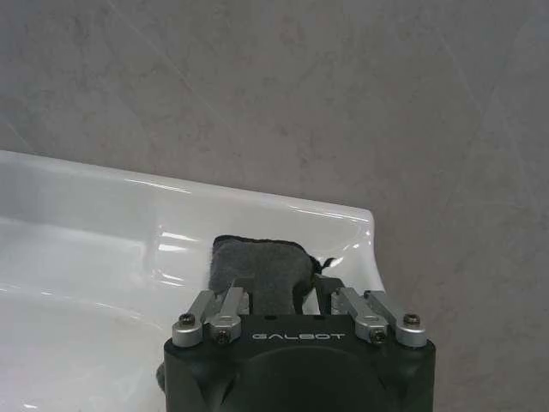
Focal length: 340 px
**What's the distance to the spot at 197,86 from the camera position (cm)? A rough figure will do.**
30cm.

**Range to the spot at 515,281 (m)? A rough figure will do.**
0.36m.

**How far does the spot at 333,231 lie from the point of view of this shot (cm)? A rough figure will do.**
31cm.

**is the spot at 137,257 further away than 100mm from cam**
Yes.

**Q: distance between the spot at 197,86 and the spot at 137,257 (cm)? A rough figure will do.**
17cm.

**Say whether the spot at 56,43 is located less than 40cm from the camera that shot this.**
Yes.

